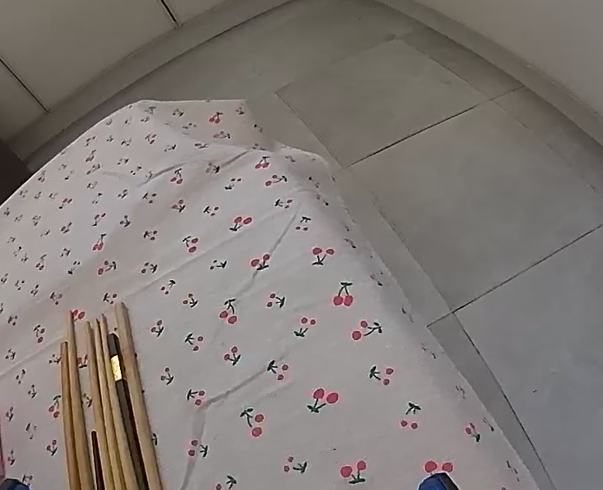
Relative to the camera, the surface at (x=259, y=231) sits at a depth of 33.6cm.
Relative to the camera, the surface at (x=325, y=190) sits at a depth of 39.7cm.
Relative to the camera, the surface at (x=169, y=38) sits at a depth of 111.7cm.
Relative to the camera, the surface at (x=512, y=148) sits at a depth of 66.5cm.
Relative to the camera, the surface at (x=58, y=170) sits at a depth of 48.9cm.
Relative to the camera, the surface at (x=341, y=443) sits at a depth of 22.9cm.
